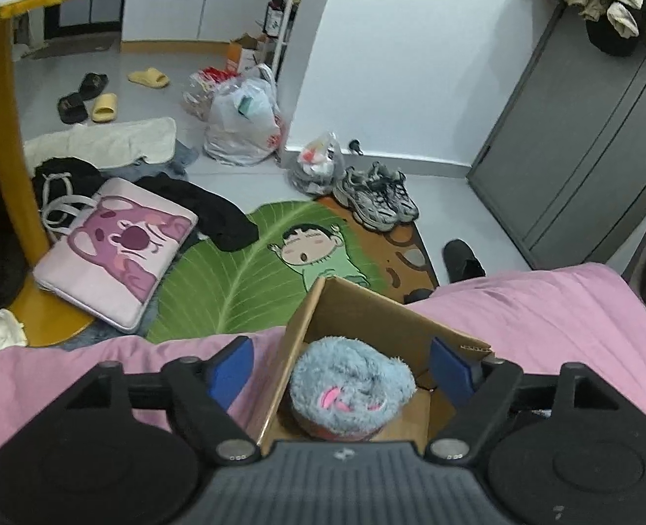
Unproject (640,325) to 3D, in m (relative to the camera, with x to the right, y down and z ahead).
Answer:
(0.557, 0.117, 0.455)

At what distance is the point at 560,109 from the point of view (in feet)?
3.510

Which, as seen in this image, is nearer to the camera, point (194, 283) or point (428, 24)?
point (194, 283)

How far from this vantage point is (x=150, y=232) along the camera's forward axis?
793 millimetres

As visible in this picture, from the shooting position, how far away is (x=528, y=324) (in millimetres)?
400

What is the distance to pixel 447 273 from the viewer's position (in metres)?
1.115

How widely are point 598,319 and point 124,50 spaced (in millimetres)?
2339

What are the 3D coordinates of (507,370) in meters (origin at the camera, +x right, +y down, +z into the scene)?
(0.050, 0.030, 0.089)

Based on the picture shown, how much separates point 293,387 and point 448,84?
1275mm

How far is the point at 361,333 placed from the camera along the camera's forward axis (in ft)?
0.922

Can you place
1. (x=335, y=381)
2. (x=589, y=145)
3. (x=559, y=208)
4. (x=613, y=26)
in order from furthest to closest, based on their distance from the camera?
(x=559, y=208)
(x=589, y=145)
(x=613, y=26)
(x=335, y=381)

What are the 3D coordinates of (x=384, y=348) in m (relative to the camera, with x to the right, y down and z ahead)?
(0.049, 0.069, 0.286)

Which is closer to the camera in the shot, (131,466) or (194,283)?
(131,466)

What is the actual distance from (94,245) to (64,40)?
210.2 cm

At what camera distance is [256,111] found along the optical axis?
1033mm

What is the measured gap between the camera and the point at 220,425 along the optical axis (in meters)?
0.069

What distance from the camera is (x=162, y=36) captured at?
164.0 centimetres

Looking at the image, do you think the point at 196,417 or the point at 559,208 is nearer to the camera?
the point at 196,417

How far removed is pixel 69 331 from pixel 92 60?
170.8 centimetres

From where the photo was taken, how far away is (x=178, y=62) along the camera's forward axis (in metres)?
1.626

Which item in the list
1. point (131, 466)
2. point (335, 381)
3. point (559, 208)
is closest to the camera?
point (131, 466)

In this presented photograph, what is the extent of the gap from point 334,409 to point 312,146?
40.46 inches

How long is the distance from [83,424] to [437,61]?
4.360 ft
